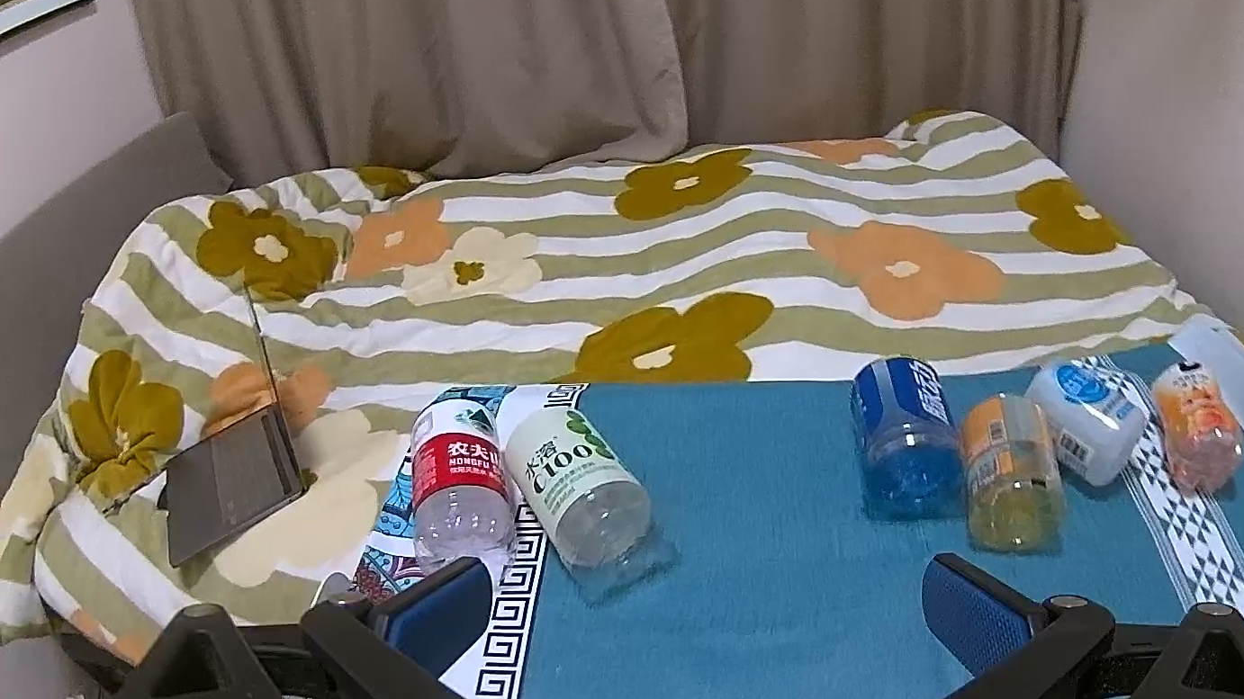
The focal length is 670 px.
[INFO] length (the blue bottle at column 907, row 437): 100 mm.
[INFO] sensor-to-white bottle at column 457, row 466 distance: 379 mm.
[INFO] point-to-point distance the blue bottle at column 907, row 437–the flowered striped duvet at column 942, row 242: 729 mm.
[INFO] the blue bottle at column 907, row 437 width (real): 59 mm.
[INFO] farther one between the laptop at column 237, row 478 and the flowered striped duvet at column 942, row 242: The flowered striped duvet.
